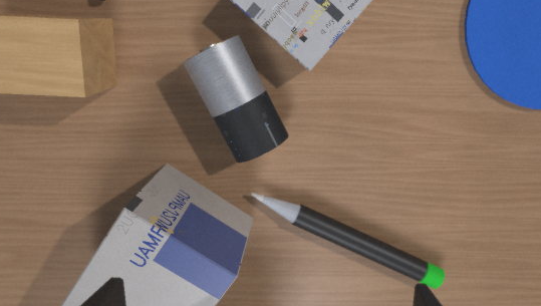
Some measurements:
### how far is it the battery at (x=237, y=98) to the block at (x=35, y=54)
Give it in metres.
Approx. 0.097 m

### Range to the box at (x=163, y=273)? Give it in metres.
Approx. 0.236 m

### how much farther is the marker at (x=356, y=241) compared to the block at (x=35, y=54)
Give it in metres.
Approx. 0.046 m

